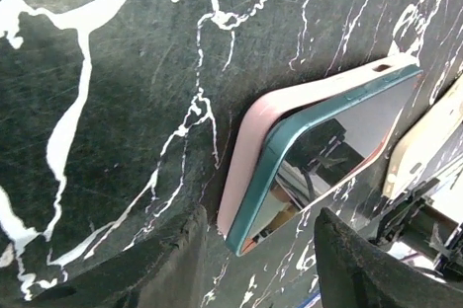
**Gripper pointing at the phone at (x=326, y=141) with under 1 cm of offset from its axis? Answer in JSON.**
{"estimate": false}

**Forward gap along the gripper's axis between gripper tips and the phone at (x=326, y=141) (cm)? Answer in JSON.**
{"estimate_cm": 3.7}

